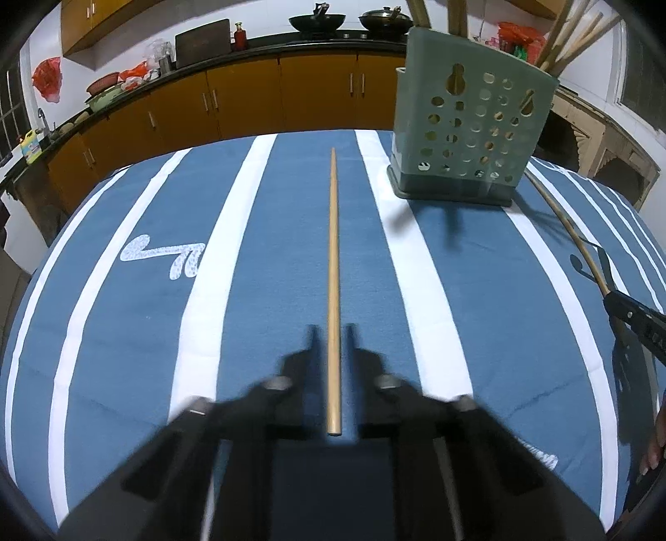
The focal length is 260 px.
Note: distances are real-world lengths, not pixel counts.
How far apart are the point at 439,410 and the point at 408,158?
0.178 m

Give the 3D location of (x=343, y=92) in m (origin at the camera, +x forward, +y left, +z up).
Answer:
(1.052, -0.054, 0.898)

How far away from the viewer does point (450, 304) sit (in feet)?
0.461

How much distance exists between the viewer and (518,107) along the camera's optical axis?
4.99 inches

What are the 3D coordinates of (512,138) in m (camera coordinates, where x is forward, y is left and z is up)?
(0.151, -0.150, 0.111)

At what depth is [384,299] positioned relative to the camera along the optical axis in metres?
0.144

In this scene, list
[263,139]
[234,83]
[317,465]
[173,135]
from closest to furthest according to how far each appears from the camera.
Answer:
[317,465] → [263,139] → [234,83] → [173,135]

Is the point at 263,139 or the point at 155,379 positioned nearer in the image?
the point at 155,379

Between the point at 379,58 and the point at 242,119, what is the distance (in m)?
0.775

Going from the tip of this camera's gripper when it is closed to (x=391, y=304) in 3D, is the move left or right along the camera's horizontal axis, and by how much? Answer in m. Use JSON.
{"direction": "right", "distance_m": 0.034}

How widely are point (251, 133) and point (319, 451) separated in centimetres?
145.5

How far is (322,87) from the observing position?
1027 millimetres

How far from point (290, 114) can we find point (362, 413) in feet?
4.557

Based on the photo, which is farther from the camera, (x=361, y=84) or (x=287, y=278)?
(x=361, y=84)

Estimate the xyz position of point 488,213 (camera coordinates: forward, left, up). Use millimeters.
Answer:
(198, -142, 53)

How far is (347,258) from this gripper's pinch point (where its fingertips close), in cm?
5.5

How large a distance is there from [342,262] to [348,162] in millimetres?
139

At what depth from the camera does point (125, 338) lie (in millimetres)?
124

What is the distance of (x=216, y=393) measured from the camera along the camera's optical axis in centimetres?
10.9

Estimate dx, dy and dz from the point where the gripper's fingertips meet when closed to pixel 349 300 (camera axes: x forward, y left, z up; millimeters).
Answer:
(14, -10, 18)

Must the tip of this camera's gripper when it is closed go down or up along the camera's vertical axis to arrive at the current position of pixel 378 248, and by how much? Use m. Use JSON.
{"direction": "up", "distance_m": 0.050}

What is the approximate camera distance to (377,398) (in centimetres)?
7.1

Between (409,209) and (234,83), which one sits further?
(234,83)

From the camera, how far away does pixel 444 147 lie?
0.553 ft

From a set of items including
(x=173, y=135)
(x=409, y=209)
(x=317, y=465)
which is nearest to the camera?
(x=317, y=465)

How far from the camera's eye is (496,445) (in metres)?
0.045

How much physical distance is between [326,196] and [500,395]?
0.626ft
